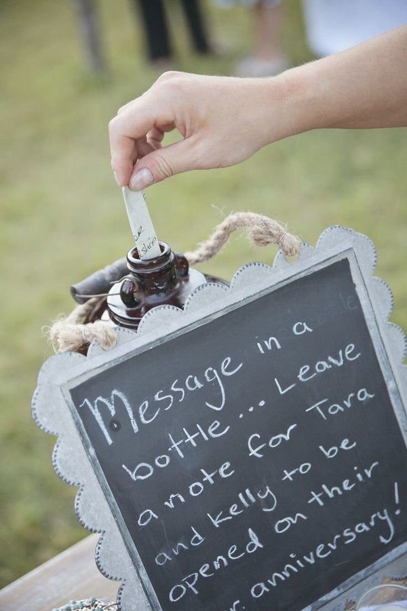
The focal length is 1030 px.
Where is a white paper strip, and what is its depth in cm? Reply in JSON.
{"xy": [141, 224], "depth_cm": 78.0}
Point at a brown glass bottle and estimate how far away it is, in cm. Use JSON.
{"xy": [151, 286], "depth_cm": 79.8}
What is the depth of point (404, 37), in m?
0.842
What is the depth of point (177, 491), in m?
0.765
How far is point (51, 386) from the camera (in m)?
0.722
